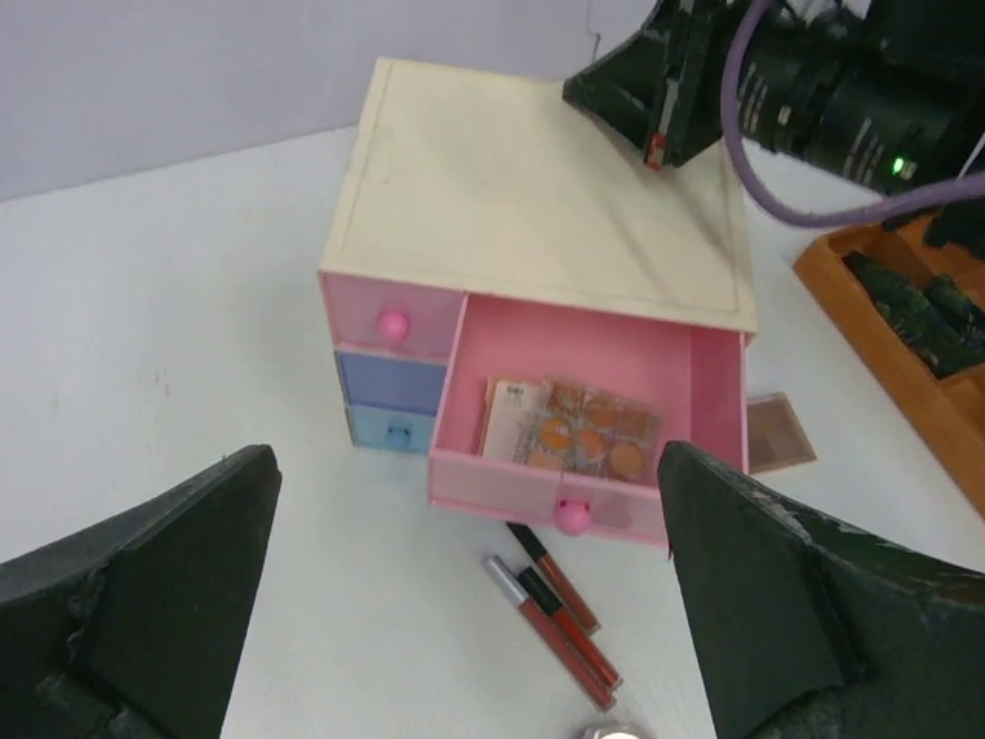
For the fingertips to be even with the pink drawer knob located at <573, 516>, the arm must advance 69 millimetres.
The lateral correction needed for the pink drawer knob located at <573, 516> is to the right.
